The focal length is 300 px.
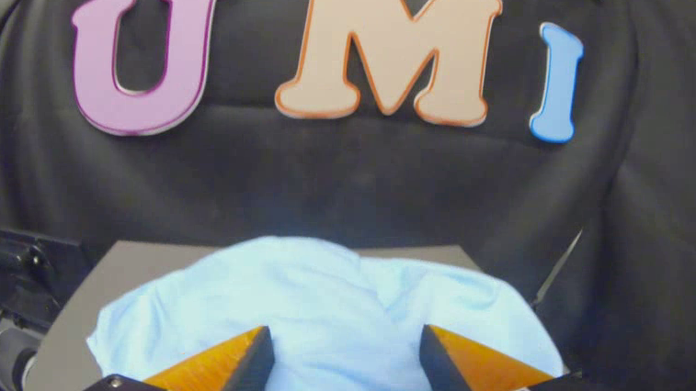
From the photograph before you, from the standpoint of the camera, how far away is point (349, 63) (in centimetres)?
35.9

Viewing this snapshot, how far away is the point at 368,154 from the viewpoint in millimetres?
432

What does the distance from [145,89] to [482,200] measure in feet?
1.976

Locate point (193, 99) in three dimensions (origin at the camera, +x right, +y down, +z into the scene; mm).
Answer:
(-213, -156, 360)

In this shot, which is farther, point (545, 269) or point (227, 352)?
point (545, 269)

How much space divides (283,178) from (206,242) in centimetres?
19.5

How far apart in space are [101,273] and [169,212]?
0.844 feet

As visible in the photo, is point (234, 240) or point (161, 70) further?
point (234, 240)

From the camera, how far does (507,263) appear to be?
63.5 centimetres

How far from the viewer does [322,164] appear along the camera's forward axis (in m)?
0.431

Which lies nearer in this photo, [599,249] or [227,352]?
[227,352]

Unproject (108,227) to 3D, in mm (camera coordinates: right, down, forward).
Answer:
(-449, 59, 431)

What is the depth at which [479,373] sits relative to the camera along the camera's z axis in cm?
8.6

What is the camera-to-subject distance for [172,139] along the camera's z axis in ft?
1.267

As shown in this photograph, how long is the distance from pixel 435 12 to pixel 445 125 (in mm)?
200

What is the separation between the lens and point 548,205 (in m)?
0.569

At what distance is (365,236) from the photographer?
50.5 centimetres
